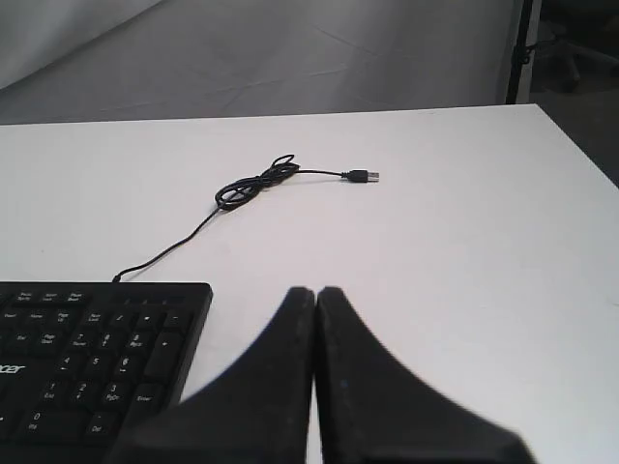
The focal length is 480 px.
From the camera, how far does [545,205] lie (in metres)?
0.47

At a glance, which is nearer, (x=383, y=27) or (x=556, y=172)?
(x=556, y=172)

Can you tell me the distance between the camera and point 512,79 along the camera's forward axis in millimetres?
1100

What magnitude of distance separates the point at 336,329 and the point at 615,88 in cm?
331.1

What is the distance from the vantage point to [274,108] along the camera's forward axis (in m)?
1.18

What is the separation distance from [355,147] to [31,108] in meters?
0.92

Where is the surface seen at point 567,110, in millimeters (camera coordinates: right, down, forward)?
(1371, -546, 2555)

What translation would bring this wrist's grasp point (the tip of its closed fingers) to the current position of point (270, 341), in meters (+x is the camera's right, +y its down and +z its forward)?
(-0.009, -0.010, -0.033)

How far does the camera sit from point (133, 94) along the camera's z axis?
114.0cm

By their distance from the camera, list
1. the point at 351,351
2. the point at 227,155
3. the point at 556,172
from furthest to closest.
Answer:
the point at 227,155 > the point at 556,172 > the point at 351,351

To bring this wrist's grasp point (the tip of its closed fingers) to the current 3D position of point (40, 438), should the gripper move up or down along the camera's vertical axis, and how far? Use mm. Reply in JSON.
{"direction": "down", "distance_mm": 90}

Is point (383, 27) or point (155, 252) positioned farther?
point (383, 27)

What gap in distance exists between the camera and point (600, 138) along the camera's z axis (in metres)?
2.28

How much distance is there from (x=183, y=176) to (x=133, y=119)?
2.347 feet

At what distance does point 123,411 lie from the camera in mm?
276

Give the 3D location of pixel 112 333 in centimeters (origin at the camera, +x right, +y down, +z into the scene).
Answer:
(-13.2, 8.0, 32.3)

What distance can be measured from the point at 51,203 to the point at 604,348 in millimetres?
513

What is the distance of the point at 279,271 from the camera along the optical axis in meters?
0.40

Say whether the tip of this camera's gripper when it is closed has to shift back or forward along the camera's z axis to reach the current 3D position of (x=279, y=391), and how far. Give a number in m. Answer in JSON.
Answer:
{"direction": "back", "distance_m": 0.052}

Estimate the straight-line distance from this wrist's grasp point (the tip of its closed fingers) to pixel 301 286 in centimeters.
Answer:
26.4

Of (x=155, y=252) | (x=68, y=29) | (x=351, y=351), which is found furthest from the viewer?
(x=68, y=29)

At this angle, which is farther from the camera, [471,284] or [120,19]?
[120,19]

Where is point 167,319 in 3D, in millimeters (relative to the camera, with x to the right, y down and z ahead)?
(-98, 73, 331)

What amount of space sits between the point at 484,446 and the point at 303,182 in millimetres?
475

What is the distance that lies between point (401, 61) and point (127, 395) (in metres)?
0.98

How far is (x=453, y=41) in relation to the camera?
107.5 centimetres

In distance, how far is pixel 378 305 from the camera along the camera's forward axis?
0.36 m
